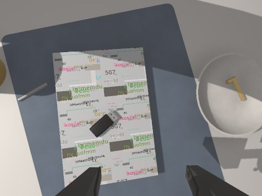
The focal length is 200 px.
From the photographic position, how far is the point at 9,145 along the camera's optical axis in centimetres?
28.0

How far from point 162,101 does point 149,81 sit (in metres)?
0.037

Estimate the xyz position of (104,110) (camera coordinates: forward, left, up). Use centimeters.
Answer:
(28.9, 3.8, -1.8)

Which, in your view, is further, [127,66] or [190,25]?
[190,25]

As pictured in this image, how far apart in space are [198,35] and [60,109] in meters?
0.246

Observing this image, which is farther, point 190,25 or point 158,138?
point 190,25

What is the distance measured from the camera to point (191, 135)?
31.9 cm

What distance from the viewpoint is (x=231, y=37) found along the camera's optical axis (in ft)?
1.132

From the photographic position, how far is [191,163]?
316 millimetres

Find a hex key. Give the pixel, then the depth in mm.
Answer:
(236, 86), 327 mm

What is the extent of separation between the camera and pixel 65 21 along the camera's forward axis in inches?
12.02

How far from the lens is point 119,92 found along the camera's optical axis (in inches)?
11.57

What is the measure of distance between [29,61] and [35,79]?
2.8cm

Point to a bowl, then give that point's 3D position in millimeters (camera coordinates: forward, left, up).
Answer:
(227,98), at (329, -157, -2)

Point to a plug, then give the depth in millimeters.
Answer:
(103, 123), 279 millimeters

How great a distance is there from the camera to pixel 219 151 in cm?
32.5

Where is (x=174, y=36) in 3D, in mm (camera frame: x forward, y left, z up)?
(329, -71, 100)

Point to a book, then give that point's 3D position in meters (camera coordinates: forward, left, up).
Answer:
(94,98), at (0.288, 0.051, 0.000)

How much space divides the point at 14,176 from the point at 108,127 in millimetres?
145

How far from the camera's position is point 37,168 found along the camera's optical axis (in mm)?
282
